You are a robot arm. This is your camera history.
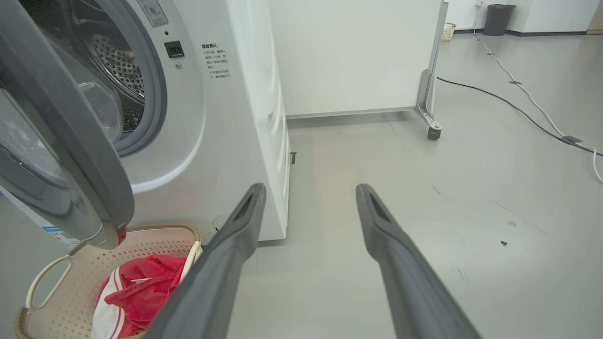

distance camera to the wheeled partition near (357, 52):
33.4 inches.
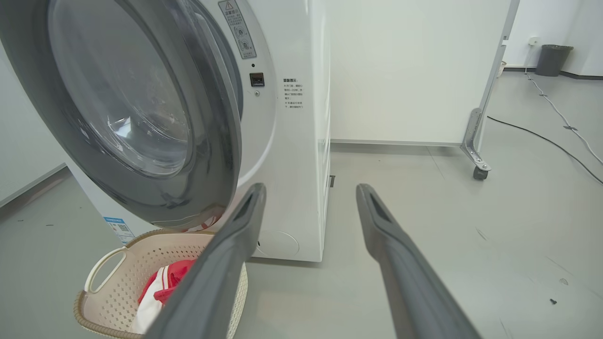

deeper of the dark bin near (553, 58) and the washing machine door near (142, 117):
The dark bin.
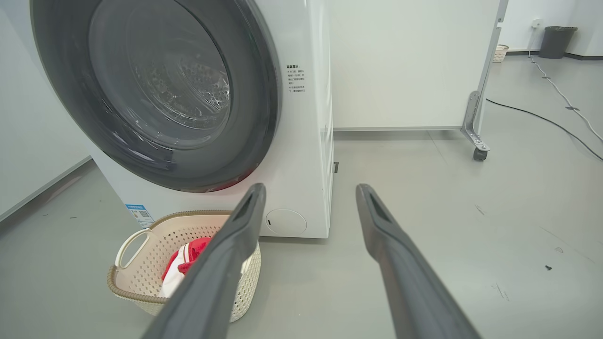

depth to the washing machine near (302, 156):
18.3 inches.
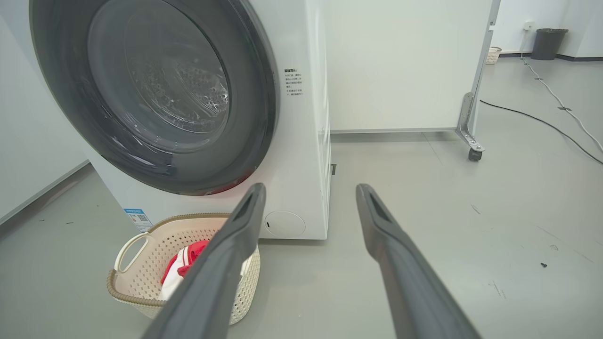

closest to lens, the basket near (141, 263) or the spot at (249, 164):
The spot at (249, 164).
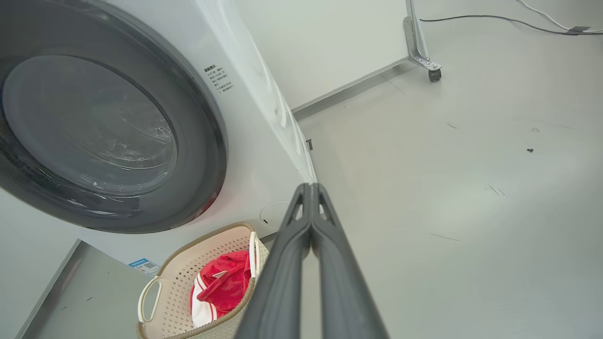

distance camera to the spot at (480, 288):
15.0 inches.
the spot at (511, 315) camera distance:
13.3 inches.
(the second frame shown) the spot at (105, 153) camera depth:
17.2 inches.
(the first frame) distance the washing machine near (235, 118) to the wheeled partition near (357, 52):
26.8 inches.
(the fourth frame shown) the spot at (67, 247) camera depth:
28.6 inches.
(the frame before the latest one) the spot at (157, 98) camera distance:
19.1 inches.
